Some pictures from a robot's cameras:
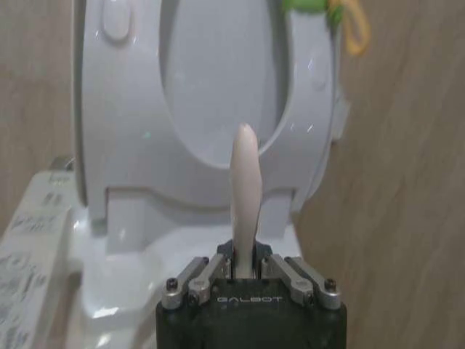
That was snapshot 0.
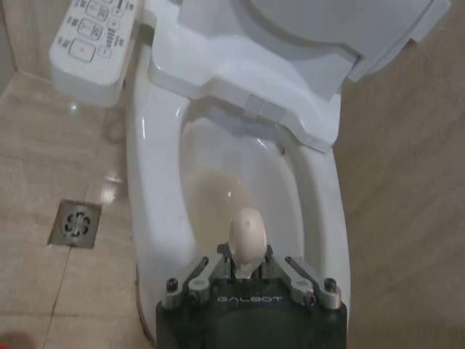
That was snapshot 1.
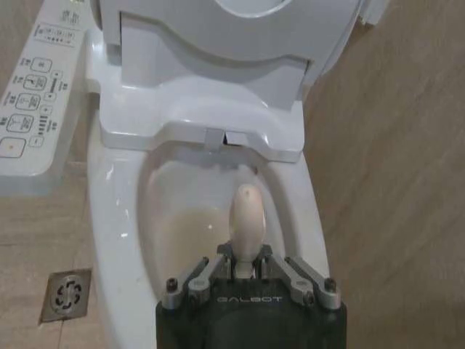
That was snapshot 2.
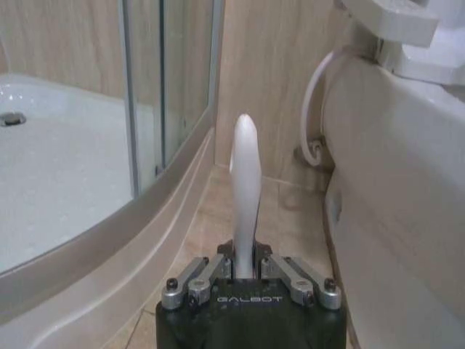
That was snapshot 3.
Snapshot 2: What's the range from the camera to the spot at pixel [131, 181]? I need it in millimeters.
355
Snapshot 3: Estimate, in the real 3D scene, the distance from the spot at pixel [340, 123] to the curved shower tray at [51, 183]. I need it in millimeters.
741
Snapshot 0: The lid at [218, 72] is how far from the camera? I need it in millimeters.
367
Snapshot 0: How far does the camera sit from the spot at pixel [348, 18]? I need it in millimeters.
376
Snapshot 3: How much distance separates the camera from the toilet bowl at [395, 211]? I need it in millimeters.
400
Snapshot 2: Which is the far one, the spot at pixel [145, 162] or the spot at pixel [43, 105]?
spot at pixel [145, 162]
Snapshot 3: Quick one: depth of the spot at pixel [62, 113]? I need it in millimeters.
863
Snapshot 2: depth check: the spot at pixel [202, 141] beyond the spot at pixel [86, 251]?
No
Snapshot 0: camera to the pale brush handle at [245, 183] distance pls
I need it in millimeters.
156
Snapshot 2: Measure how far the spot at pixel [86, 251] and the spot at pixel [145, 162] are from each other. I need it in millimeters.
469
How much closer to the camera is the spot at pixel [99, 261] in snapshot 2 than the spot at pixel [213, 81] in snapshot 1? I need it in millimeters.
119
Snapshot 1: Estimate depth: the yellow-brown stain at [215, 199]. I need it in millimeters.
525
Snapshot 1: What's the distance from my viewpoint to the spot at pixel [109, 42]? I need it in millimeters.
264
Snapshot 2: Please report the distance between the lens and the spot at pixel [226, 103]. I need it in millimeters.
444
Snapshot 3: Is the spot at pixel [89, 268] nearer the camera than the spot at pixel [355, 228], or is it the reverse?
spot at pixel [89, 268]
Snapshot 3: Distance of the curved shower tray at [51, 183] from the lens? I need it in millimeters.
606
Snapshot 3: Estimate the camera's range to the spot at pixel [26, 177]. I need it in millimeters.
604
